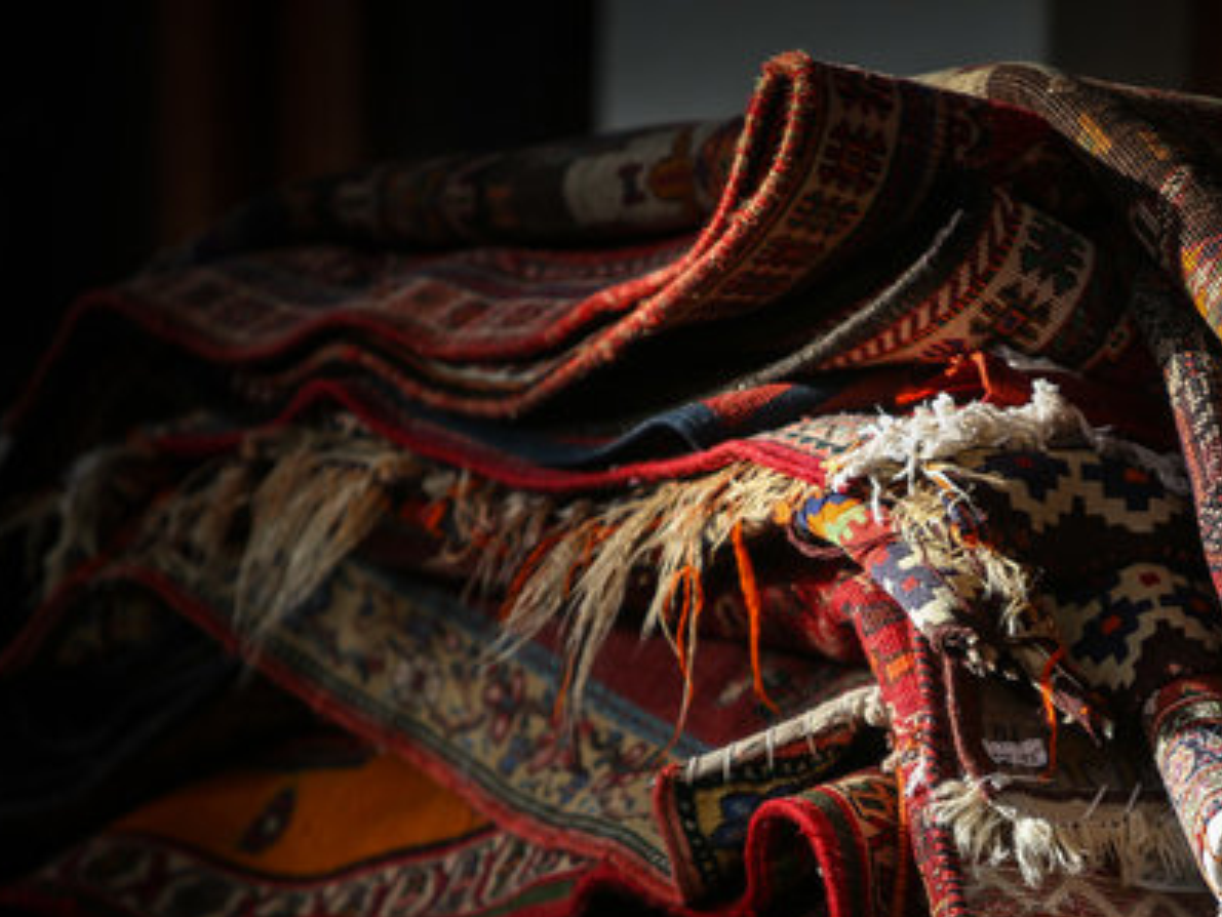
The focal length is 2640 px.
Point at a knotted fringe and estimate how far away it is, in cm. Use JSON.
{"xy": [475, 524], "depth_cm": 219.5}
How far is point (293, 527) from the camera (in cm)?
233.2
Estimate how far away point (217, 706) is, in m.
2.518
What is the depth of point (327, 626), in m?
2.407
